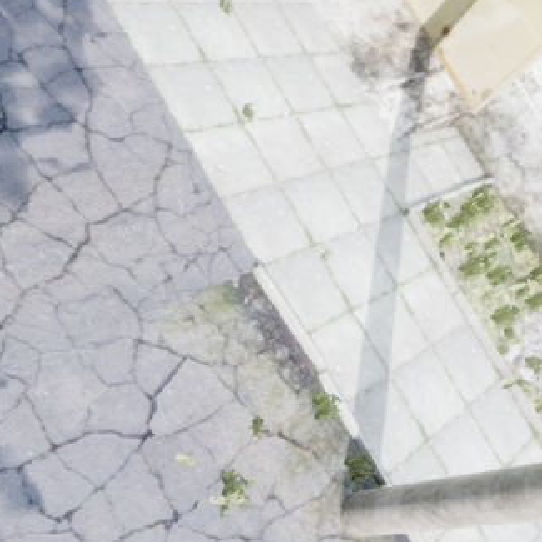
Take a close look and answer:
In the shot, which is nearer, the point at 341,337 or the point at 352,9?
the point at 341,337

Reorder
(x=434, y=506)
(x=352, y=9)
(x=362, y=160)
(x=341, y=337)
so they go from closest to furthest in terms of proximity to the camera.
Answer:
1. (x=434, y=506)
2. (x=341, y=337)
3. (x=362, y=160)
4. (x=352, y=9)

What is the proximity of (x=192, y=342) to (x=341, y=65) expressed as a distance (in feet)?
19.4

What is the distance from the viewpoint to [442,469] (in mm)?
6652

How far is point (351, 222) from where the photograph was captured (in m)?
7.89

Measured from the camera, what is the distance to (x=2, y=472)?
4.43 metres

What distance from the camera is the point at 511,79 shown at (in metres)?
9.44

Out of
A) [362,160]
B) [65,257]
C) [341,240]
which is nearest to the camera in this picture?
[65,257]

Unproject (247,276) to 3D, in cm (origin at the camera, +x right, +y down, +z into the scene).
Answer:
(-28, 9, 658)

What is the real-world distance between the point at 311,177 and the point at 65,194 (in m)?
3.44

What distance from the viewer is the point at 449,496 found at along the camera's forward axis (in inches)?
174

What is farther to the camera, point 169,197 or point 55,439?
point 169,197

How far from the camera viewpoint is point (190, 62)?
7.75 m

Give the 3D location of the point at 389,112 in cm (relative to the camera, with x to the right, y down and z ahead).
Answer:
(204, -264, 947)

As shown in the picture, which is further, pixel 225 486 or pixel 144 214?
pixel 144 214

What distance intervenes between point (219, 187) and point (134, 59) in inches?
78.0

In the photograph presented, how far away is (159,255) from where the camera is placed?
6.13 metres

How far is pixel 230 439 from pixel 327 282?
2600 mm

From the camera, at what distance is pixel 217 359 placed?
5.87m

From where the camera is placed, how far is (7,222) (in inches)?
216

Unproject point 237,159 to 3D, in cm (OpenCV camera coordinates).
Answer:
(-43, -144, 737)

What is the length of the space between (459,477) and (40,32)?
673 cm

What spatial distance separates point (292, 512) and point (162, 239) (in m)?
3.38
